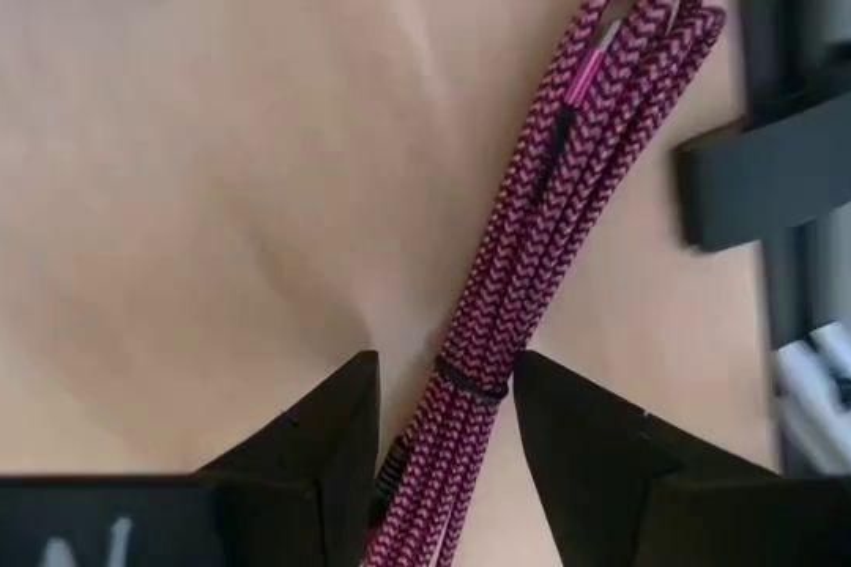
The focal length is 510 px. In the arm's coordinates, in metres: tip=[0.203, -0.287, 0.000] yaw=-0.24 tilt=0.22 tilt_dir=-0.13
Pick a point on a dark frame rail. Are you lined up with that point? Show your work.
Dark frame rail: pixel (779, 142)
Going straight down, the gripper lands at: (443, 363)
Offset right in the image ≈ 0.078 m
Offset up in the image ≈ 0.047 m
Image right, in the arm's axes = (cos(yaw), sin(yaw)) = (cos(-0.24), sin(-0.24)) = (0.971, -0.238)
Image up, in the arm's axes = (-sin(yaw), cos(yaw)) = (0.238, 0.971)
Move = offset right · image right + offset up · image up = 0.078 · (0.971, -0.238) + 0.047 · (0.238, 0.971) = (0.087, 0.027) m
Goal = tip + move = (0.203, -0.287) + (0.087, 0.027) = (0.290, -0.260) m
Distance to move = √(0.087² + 0.027²) = 0.091 m
Lined up (within 0.02 m)? 0.091 ≥ 0.02, so no
